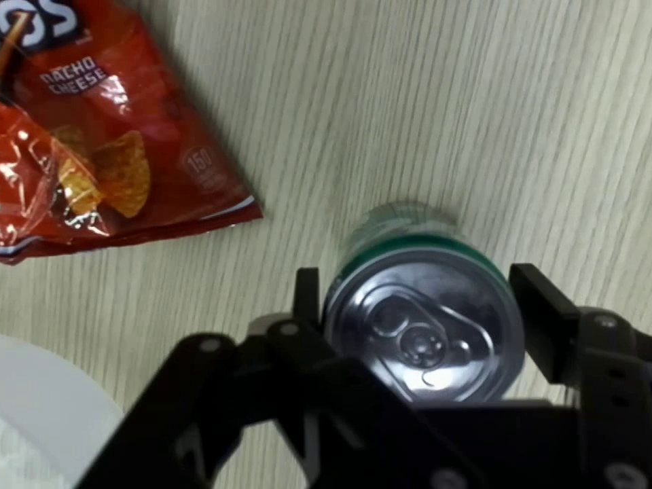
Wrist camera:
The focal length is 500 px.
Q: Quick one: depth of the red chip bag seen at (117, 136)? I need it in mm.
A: Estimated at 199 mm.
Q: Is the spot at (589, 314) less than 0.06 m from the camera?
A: nope
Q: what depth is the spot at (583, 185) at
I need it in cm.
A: Looks like 22.7 cm.
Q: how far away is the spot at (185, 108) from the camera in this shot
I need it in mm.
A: The depth is 219 mm.
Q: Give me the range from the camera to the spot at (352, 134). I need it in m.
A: The spot at (352, 134) sits about 0.232 m away.
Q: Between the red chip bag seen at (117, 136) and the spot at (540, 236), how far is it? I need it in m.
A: It comes to 0.191 m.
